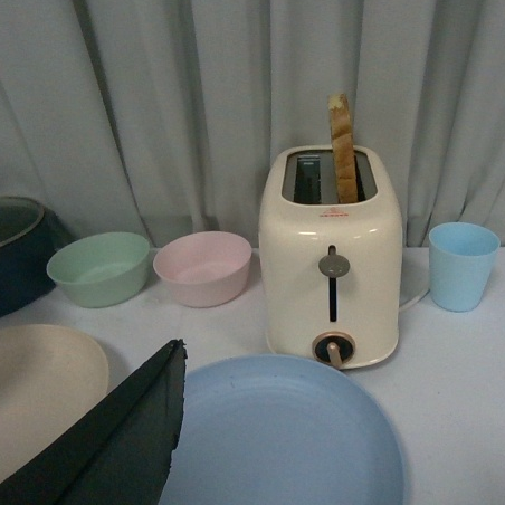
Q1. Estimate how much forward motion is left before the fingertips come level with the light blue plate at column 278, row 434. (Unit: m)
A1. 0.164m

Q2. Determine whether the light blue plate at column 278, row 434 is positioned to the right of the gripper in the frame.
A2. No

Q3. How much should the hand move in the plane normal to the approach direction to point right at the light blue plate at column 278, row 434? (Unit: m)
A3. Left 0.037m; down 0.253m

